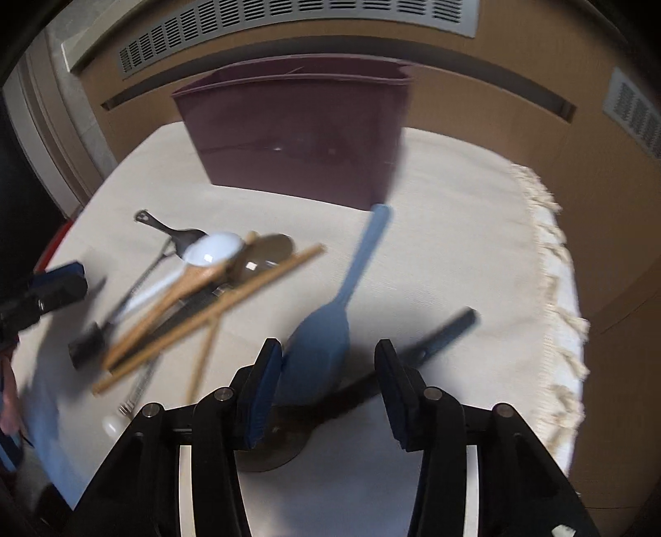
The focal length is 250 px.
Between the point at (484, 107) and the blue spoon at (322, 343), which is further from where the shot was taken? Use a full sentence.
Looking at the blue spoon at (322, 343) and the point at (484, 107), the one further back is the point at (484, 107).

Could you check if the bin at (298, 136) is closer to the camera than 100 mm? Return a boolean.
false

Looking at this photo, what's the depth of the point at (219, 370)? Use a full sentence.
Seen from the camera, the point at (219, 370) lies at a depth of 133 mm.

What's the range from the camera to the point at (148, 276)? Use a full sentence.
The distance from the camera to the point at (148, 276) comes out to 171 mm.

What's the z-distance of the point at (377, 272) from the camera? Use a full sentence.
Looking through the camera, the point at (377, 272) is about 161 mm away.

